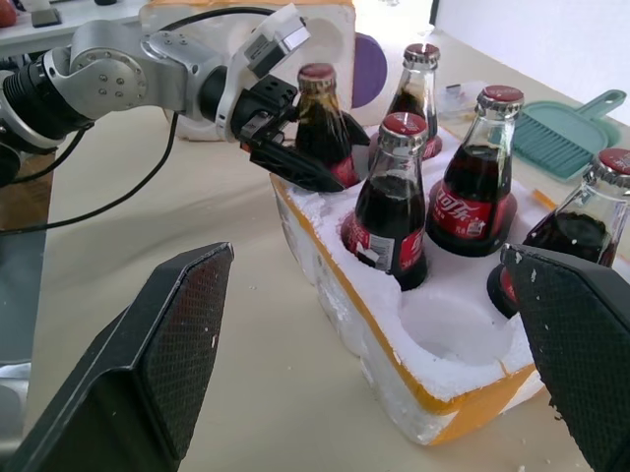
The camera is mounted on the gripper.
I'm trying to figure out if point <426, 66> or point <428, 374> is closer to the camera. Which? point <428, 374>
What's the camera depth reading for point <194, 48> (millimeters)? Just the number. 316
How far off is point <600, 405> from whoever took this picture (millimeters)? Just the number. 66
